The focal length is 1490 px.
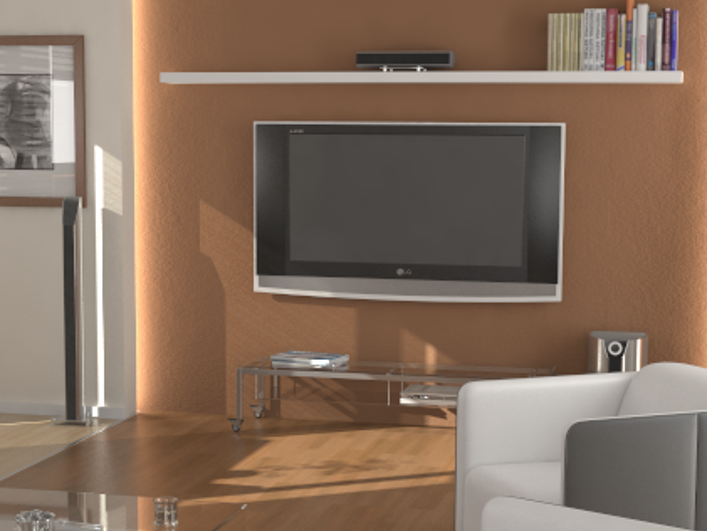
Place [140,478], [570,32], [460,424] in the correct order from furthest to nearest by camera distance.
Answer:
[570,32] → [140,478] → [460,424]

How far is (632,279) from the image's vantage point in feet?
24.2

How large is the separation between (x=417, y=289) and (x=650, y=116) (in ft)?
4.72

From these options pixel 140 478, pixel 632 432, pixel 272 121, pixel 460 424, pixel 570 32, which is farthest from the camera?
pixel 272 121

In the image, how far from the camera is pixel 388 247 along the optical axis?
757cm

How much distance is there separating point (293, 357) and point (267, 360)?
0.19 metres

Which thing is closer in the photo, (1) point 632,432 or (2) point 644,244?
(1) point 632,432

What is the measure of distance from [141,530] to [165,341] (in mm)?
3525

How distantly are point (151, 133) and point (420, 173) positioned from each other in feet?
4.86

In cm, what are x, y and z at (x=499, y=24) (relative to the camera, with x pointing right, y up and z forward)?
(73, 119, 744)

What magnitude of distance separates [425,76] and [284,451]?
6.42ft

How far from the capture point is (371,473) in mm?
6603

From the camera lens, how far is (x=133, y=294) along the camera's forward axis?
7.89m

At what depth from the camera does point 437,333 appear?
764 cm

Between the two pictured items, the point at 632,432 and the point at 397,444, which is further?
the point at 397,444

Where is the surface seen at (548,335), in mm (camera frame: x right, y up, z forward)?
(983, -353, 7510)

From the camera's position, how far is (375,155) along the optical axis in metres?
7.54

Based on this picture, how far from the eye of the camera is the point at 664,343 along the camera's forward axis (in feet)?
24.2

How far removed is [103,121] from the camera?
25.3 ft

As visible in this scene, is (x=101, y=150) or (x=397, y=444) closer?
(x=397, y=444)

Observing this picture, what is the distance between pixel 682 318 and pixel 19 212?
347cm

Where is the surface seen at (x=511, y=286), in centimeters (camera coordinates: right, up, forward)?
(79, -11, 745)

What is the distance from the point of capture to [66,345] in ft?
24.9
